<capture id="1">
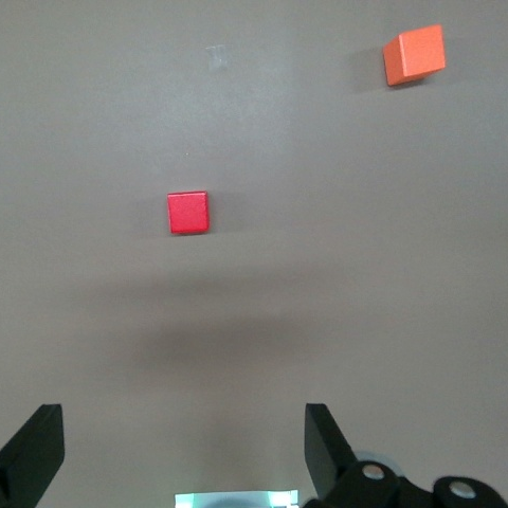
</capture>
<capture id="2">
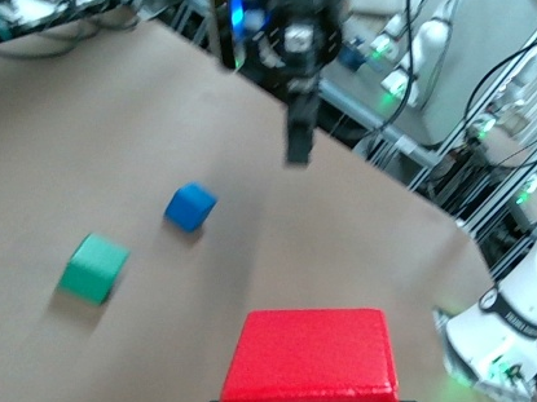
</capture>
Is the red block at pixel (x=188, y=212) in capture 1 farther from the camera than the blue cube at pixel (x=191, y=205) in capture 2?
No.
